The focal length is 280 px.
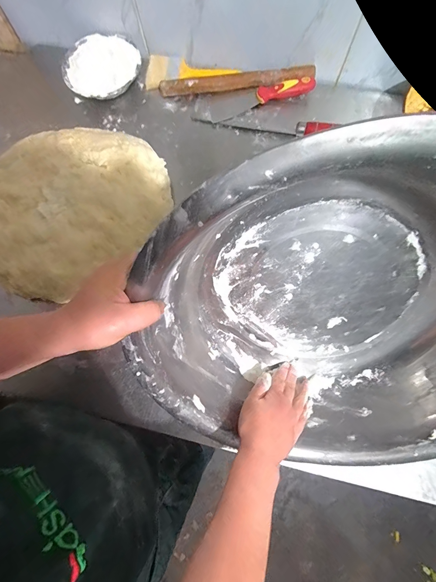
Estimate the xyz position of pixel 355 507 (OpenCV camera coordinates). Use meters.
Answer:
(0.526, 0.830, 1.081)

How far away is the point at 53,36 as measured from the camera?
0.609 m

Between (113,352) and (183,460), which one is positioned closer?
(113,352)

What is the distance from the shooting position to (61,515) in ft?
0.710

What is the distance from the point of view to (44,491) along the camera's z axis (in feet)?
0.718

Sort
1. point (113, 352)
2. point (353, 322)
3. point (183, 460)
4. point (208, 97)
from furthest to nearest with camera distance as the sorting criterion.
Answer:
point (183, 460)
point (208, 97)
point (113, 352)
point (353, 322)

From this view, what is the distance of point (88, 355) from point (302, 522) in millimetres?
1144

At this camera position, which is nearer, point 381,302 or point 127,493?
point 127,493

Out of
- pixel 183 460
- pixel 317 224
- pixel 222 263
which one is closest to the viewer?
pixel 317 224

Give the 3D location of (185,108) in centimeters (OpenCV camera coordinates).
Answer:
(-6.5, -36.9, 57.0)

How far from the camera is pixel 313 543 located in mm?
1075

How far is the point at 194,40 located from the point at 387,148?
600mm

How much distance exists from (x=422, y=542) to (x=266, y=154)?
1.532 metres

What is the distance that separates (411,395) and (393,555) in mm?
1173

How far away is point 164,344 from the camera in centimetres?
31.8

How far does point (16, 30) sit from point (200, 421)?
0.851 m

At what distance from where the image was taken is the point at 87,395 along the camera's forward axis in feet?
1.472

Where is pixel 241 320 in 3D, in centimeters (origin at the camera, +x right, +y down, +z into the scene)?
(3.3, 4.2, 40.8)

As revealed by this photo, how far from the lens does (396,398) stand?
37.6 centimetres

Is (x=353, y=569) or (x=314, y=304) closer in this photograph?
(x=314, y=304)

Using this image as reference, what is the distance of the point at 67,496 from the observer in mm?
233

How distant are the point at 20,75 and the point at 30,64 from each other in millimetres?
36

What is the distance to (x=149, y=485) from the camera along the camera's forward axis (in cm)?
39.0
